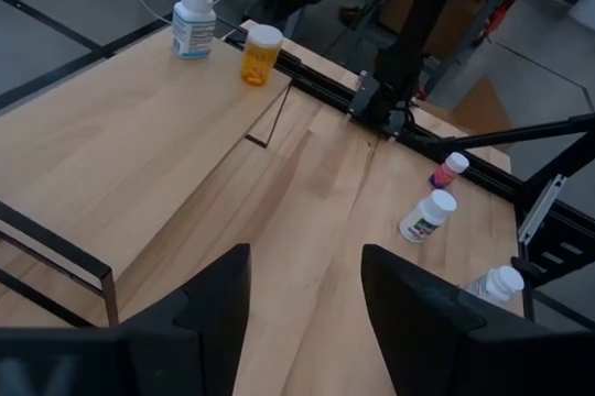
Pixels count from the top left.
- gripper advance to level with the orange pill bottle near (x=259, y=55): 393 millimeters.
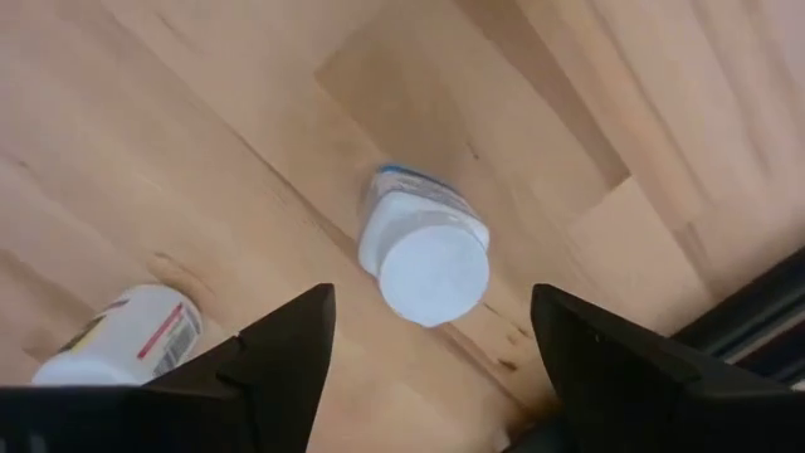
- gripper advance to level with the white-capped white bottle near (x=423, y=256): 29 millimeters.
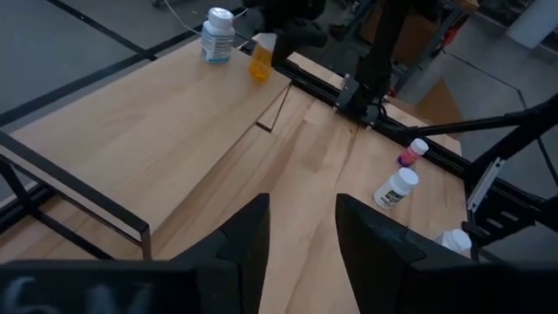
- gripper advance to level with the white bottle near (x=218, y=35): 418 millimeters.
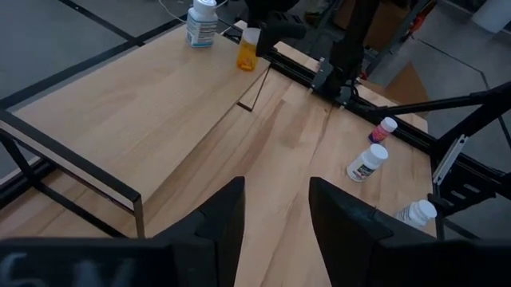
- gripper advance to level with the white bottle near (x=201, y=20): 413 millimeters.
